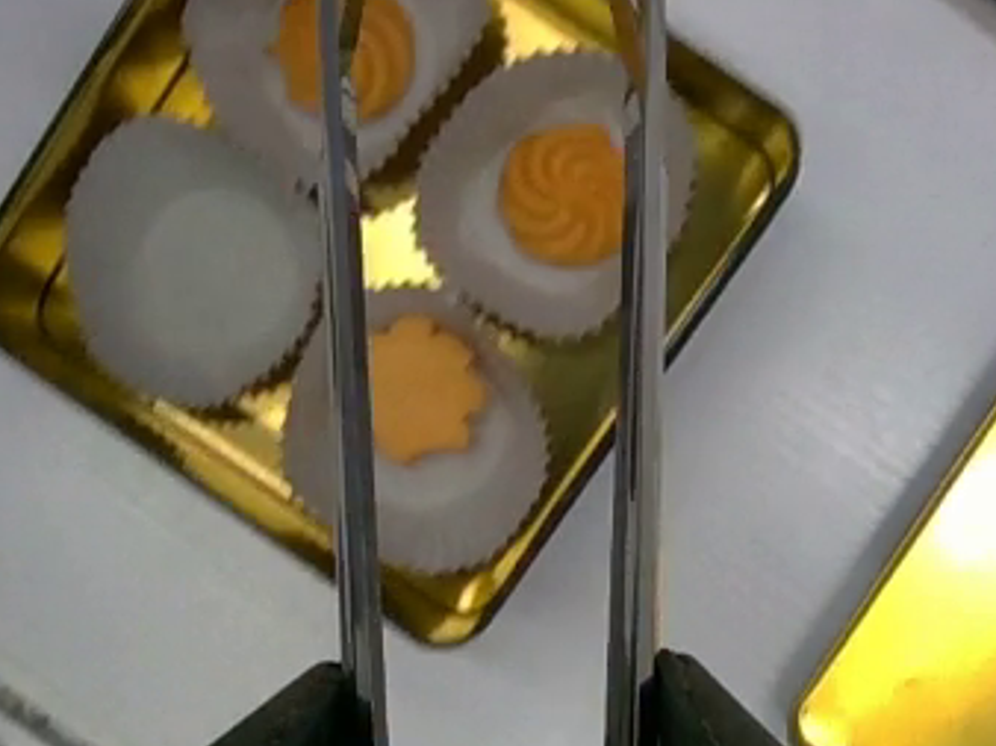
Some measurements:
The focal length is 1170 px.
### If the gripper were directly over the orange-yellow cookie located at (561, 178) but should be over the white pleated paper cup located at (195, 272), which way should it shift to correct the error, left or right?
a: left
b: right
a

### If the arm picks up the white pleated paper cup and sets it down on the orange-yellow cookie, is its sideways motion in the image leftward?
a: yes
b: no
b

